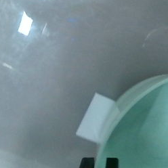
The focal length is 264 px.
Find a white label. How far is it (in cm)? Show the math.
Pixel: (94, 117)
Edges: (86, 140), (105, 96)
Size in the image = √((105 − 86)² + (140 − 96)²) = 48 px
Actual size ≈ 3.7 cm
Depth = focal length × actual size ÷ size in the image = 264 × 3.7 ÷ 48 = 20.4 cm
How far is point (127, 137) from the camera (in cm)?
19.8
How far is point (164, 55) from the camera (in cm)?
18.8
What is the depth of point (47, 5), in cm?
16.9
